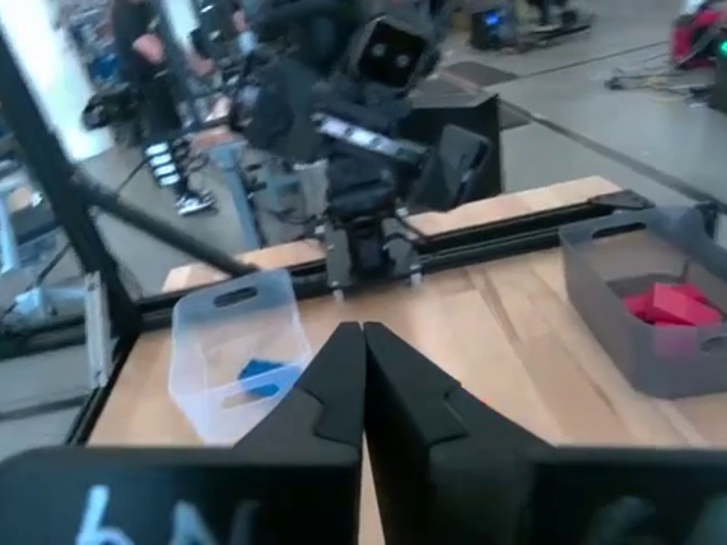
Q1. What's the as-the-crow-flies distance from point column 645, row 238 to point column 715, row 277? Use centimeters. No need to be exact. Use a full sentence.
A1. The Euclidean distance from point column 645, row 238 to point column 715, row 277 measures 8 centimetres.

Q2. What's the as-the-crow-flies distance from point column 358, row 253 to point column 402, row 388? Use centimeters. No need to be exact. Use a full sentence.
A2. The Euclidean distance from point column 358, row 253 to point column 402, row 388 measures 59 centimetres.

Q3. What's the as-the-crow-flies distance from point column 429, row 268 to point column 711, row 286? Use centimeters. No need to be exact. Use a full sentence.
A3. The Euclidean distance from point column 429, row 268 to point column 711, row 286 measures 30 centimetres.

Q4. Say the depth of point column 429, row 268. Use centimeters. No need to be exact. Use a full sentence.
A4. In camera coordinates, point column 429, row 268 has a depth of 67 centimetres.

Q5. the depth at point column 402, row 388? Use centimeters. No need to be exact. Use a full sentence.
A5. The estimated depth of point column 402, row 388 from the camera is 8 centimetres.

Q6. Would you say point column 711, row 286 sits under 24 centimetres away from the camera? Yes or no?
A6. No

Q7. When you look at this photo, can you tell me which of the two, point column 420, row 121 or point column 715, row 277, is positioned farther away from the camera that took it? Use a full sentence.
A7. Looking at point column 420, row 121 and point column 715, row 277, the one further back is point column 420, row 121.

